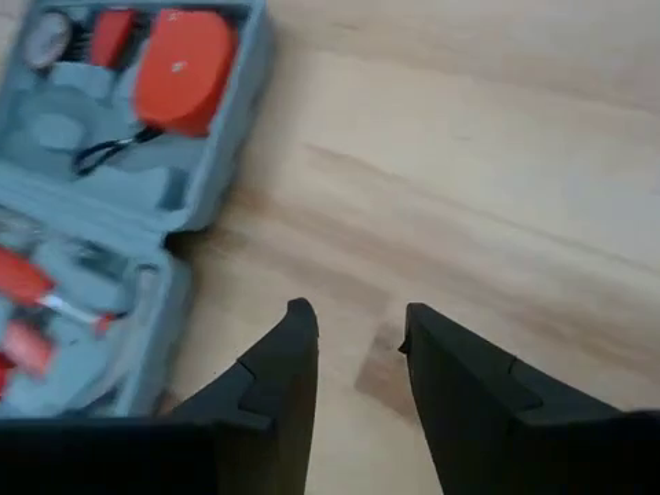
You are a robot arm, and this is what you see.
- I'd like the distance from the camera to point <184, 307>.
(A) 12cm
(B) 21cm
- (B) 21cm
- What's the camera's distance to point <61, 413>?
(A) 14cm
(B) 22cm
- (B) 22cm
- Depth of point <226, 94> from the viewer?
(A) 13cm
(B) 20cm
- (B) 20cm
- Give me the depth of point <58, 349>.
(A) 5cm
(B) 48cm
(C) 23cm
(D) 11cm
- (C) 23cm
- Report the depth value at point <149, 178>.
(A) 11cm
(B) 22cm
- (B) 22cm
